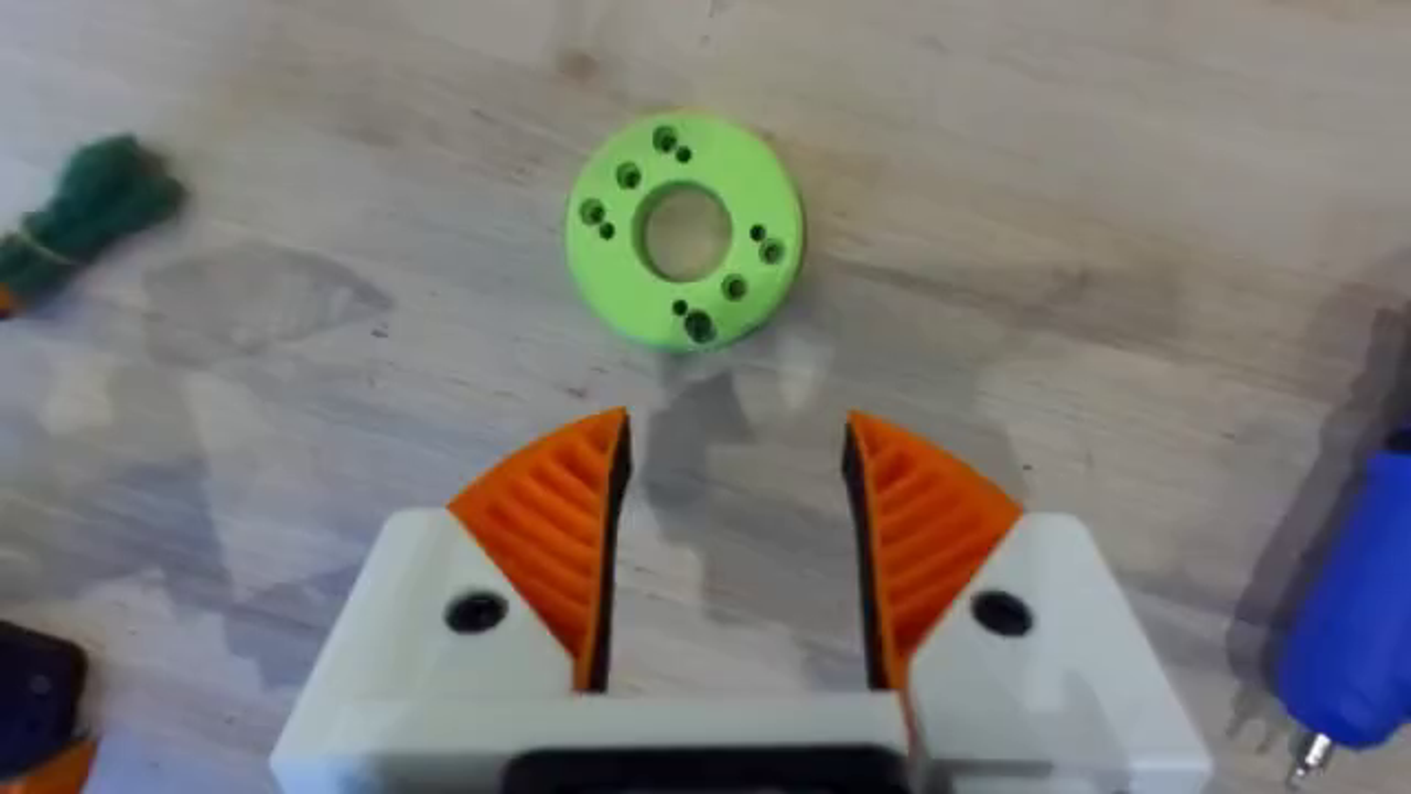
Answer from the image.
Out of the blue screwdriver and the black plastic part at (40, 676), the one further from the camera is the black plastic part.
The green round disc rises 2.2 cm from the table.
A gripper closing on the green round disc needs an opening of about 9.0 cm.
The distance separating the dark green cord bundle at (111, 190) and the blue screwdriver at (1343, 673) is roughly 49.8 cm.
